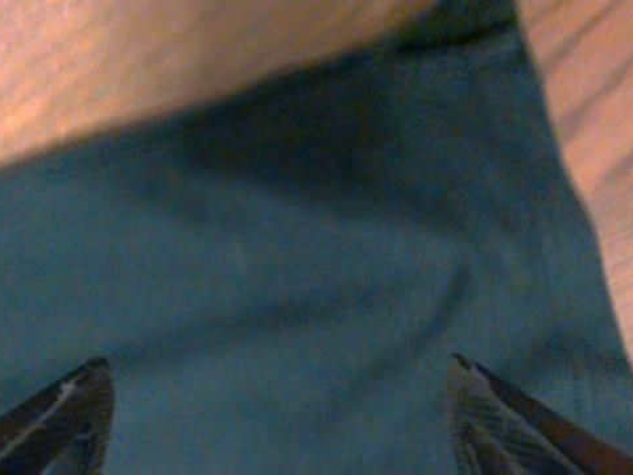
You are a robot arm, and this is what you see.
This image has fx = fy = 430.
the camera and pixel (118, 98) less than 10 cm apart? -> no
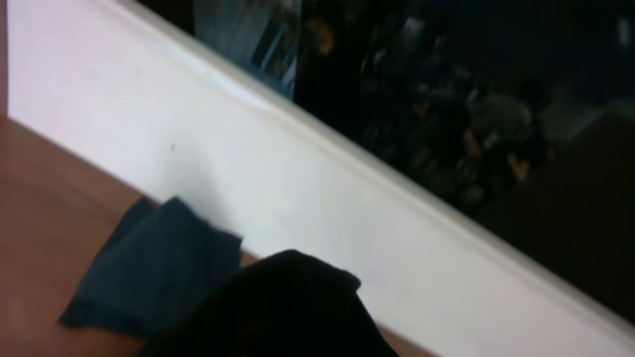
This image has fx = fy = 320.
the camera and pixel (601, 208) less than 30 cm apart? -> no
